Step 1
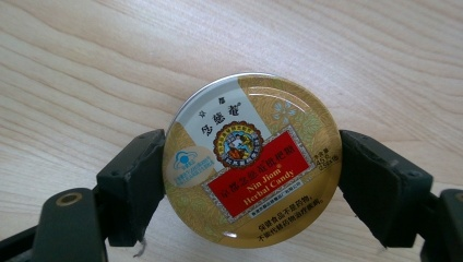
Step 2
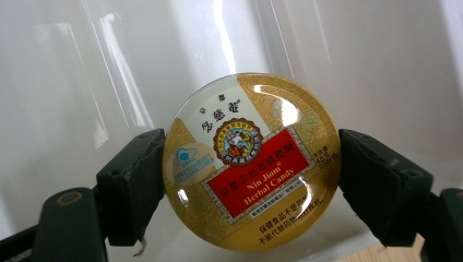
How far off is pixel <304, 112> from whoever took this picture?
3.1 inches
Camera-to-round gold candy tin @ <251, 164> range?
3.2 inches
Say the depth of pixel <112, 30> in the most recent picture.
7.5 inches
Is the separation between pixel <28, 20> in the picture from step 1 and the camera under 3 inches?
no
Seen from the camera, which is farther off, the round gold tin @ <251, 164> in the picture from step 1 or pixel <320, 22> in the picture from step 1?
pixel <320, 22> in the picture from step 1
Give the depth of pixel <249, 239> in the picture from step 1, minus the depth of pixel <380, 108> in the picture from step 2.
-5.7 inches
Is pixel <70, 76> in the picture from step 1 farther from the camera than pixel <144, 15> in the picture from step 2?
no
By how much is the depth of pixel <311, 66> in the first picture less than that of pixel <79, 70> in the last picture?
2.5 inches
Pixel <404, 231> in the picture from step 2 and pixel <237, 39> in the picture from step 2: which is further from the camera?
pixel <237, 39> in the picture from step 2
